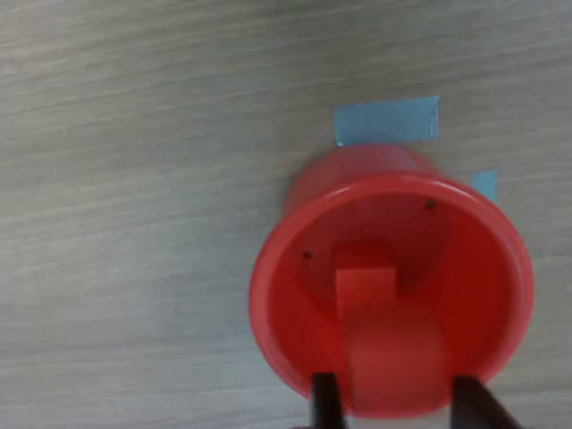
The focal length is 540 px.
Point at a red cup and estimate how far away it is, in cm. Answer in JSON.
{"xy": [372, 214], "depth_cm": 24.5}
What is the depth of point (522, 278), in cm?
18.0
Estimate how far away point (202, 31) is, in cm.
22.2
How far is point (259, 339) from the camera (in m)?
0.193
